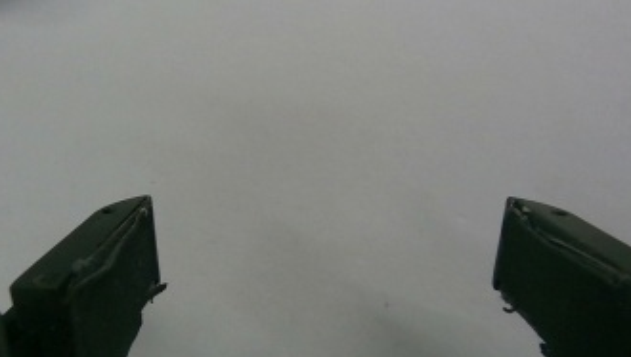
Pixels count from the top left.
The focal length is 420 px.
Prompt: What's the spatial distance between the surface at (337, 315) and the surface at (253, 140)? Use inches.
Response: 2.9 in.

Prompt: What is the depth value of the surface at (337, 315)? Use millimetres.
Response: 130 mm.

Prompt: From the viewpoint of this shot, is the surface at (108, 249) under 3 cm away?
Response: No.

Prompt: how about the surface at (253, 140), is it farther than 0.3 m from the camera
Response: No.

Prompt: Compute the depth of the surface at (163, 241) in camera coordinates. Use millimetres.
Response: 137 mm.

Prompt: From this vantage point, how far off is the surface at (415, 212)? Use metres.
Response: 0.154 m.

